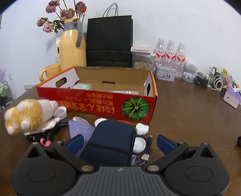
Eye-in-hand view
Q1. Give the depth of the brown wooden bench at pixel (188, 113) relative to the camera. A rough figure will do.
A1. 295 millimetres

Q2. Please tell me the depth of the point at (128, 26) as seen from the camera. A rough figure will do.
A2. 442 millimetres

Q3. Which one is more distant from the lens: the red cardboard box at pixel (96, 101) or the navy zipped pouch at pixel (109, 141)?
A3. the red cardboard box

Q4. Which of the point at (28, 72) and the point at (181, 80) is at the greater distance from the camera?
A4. the point at (28, 72)

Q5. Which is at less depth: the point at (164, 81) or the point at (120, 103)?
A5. the point at (120, 103)

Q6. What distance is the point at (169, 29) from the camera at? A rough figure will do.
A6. 493 millimetres

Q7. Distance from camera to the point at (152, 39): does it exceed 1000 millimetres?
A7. no

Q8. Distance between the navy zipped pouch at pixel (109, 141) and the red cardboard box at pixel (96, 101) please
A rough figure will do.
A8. 109 millimetres

